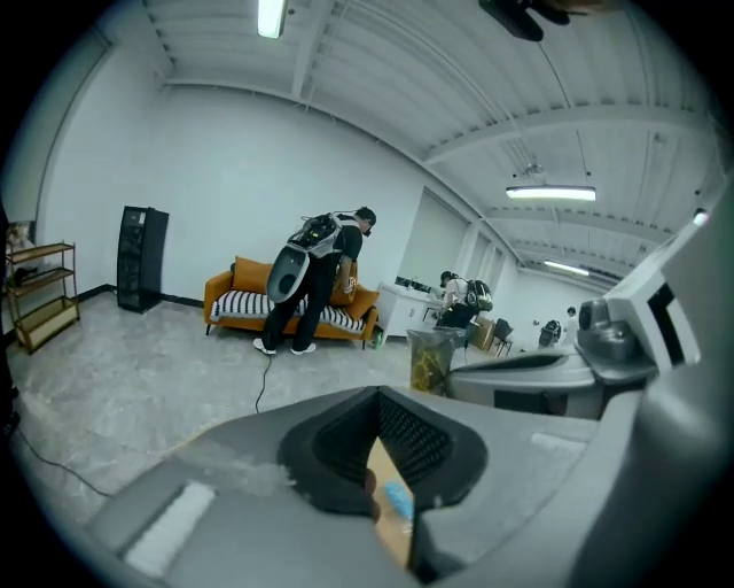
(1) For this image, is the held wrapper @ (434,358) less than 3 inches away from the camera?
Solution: nope
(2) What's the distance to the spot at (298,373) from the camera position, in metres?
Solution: Estimated at 1.288 metres.
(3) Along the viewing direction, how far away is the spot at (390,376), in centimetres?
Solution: Roughly 165.4 centimetres.
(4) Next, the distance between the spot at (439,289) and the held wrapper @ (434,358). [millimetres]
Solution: approx 3453 millimetres
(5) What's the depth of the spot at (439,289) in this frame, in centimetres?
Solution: That's 333.0 centimetres.
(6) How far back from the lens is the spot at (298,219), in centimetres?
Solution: It's 182.2 centimetres away.
